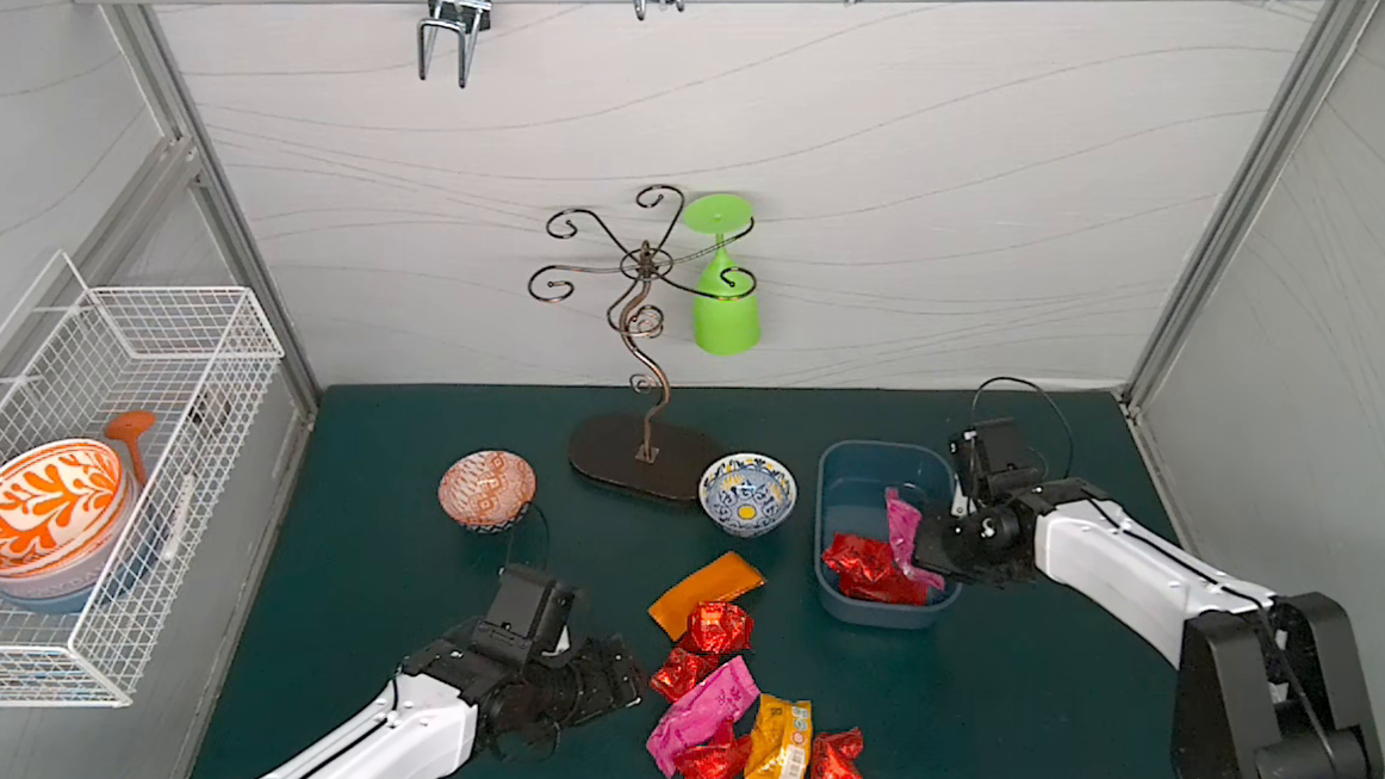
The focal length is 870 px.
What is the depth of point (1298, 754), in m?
0.500
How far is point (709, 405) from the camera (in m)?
1.059
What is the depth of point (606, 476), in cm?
112.8
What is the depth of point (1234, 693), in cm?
49.3
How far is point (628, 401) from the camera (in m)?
1.065
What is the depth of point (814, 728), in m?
0.898
